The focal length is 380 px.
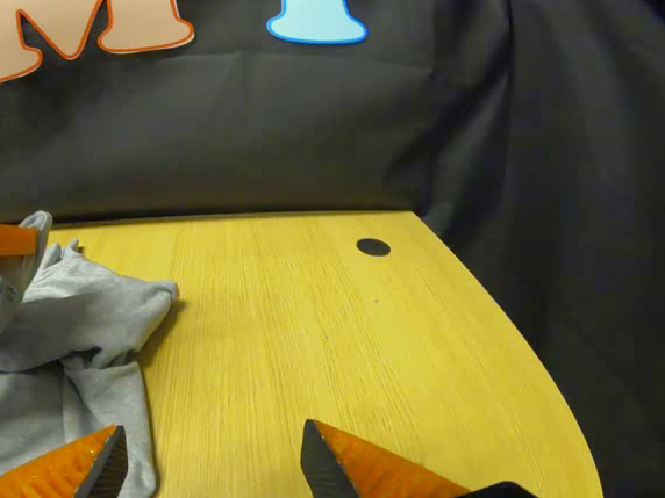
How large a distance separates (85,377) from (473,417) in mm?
377

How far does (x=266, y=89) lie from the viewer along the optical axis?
0.543m

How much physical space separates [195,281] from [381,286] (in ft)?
0.828

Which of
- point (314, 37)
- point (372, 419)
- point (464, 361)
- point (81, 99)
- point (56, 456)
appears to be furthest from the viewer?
point (314, 37)

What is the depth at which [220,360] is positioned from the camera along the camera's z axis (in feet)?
1.139

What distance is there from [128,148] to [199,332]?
37.5 cm

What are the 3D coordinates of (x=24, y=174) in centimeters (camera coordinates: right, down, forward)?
(-51.3, -16.5, 47.0)

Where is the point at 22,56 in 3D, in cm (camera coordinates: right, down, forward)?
(-43.5, -37.1, 35.4)

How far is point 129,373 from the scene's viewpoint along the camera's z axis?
281mm

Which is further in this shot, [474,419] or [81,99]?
[81,99]

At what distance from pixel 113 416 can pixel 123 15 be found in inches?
24.21

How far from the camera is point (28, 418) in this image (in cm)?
21.2

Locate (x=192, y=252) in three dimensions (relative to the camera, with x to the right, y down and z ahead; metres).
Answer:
(-0.209, 0.005, 0.531)

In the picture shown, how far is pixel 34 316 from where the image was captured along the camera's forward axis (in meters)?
0.309

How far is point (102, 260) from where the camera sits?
1.579 ft

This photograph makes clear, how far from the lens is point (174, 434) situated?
256mm

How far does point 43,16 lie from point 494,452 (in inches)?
33.54

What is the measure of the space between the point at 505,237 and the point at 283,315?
601 mm

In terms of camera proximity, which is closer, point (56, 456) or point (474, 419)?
point (56, 456)

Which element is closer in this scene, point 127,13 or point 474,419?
point 474,419

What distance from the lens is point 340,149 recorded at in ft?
2.075

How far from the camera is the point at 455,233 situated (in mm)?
798

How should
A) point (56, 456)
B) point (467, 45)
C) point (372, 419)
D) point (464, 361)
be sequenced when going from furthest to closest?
point (467, 45) > point (464, 361) > point (372, 419) > point (56, 456)
